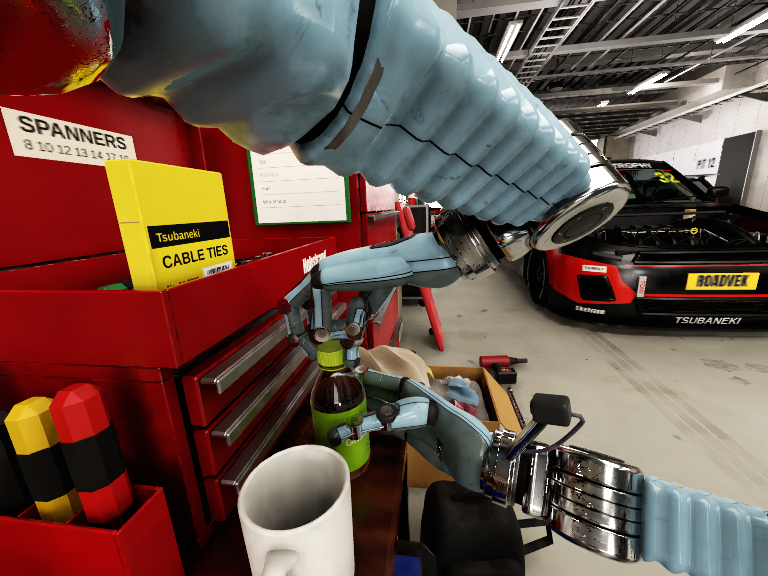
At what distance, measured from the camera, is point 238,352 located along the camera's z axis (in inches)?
12.10

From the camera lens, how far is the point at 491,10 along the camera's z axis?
4.721 meters

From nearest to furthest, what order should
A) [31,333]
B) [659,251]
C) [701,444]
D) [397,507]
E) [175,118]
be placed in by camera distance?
1. [31,333]
2. [397,507]
3. [175,118]
4. [701,444]
5. [659,251]

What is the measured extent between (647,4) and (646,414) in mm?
8596

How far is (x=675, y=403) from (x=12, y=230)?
2346 millimetres

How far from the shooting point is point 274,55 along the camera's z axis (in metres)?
0.068

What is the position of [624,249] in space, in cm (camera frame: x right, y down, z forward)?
(176.7, -28.3, 235.5)

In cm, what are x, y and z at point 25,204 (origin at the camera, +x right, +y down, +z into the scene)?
(-41.6, -9.7, 37.2)

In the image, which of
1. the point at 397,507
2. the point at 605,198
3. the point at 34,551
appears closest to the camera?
the point at 605,198

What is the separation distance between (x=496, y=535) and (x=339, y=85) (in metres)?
0.963

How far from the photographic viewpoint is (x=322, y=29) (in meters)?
0.067

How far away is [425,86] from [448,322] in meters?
2.824

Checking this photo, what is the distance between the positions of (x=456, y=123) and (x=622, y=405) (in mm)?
2006

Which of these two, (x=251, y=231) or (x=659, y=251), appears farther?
(x=659, y=251)

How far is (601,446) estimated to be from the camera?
1.349m

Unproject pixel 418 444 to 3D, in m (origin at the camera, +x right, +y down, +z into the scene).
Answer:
(0.040, 0.180, 0.368)

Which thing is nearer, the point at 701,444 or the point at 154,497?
the point at 154,497

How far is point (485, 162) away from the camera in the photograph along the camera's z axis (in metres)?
0.142

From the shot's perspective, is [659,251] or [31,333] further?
[659,251]

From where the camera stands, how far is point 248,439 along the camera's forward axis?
335 mm

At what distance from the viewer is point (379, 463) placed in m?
0.377

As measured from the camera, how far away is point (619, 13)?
6477mm
